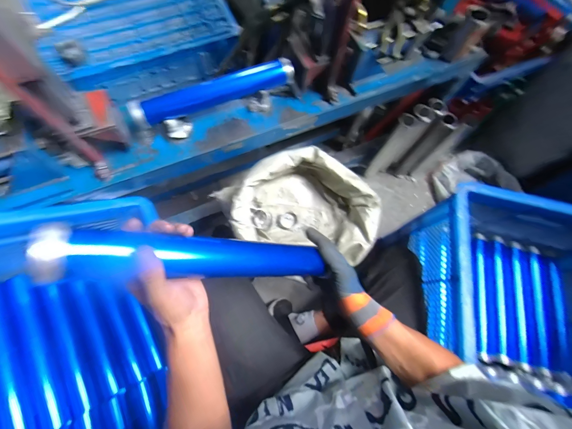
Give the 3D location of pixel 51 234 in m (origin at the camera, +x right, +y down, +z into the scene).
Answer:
(-0.198, 0.017, 0.212)

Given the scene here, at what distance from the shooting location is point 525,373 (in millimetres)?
652

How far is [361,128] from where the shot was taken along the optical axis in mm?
1017

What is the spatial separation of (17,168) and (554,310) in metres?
1.31

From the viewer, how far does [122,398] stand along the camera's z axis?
0.61 metres

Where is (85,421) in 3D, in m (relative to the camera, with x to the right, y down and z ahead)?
(-0.451, 0.466, 0.564)

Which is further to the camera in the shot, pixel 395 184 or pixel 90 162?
pixel 395 184

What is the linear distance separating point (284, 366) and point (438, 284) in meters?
0.49

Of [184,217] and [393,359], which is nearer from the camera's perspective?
[393,359]

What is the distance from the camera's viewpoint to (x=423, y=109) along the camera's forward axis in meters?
0.80

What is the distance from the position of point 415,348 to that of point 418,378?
4.5cm

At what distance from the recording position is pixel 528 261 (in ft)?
2.46

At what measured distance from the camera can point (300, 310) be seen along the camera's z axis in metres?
0.94

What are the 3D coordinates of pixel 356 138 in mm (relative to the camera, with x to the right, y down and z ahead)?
(302, -324, 1073)

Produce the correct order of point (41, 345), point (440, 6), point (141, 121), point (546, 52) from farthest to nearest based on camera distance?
point (546, 52) → point (440, 6) → point (41, 345) → point (141, 121)

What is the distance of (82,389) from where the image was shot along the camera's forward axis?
58.4cm

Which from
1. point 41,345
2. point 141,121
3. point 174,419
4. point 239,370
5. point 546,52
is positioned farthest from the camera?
point 546,52

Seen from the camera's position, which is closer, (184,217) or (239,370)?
(239,370)

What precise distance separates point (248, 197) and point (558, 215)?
735mm

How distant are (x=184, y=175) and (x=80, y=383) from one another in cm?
63.2

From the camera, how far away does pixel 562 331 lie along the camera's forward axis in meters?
0.68

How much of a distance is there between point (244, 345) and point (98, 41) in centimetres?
100.3

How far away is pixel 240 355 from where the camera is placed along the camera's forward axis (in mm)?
474
